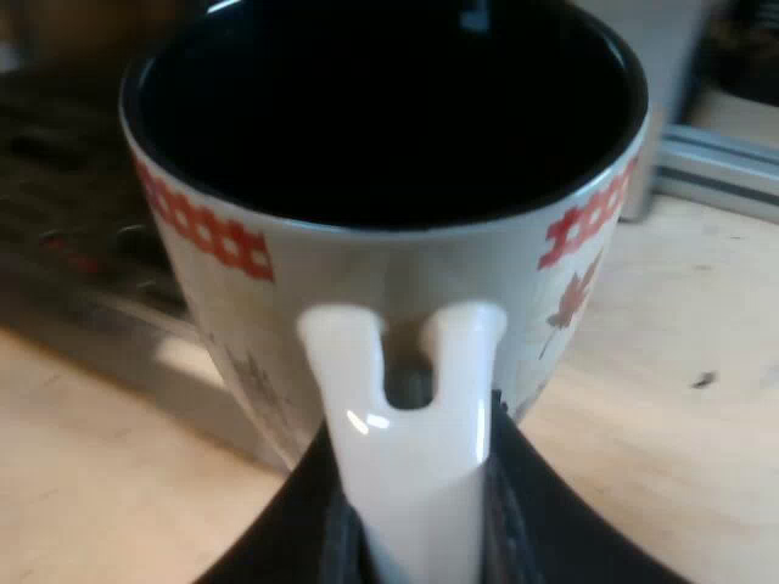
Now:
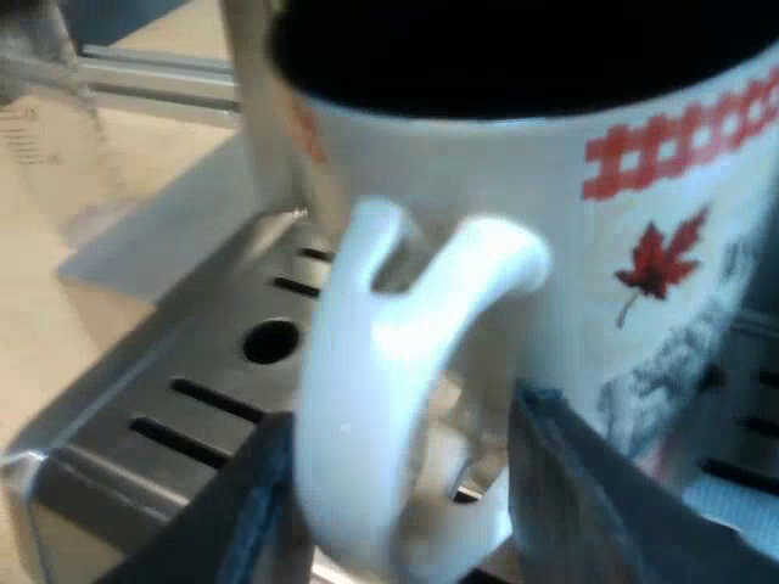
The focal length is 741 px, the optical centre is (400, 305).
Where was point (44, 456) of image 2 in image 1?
out of view
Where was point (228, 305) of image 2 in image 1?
out of view
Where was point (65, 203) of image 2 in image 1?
out of view
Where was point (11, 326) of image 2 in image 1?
out of view
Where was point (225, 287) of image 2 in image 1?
out of view
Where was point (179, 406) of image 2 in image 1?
out of view
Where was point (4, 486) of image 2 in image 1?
out of view
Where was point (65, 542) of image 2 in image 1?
out of view
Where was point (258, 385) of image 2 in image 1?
out of view
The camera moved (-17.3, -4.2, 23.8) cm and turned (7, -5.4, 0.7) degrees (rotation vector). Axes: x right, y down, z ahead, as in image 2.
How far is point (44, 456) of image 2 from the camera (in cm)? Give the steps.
In image 1: out of view, so can't triangulate
Estimated depth ≈ 18.8 cm
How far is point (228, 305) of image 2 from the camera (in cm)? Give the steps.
In image 1: out of view, so can't triangulate
Estimated depth ≈ 23.6 cm
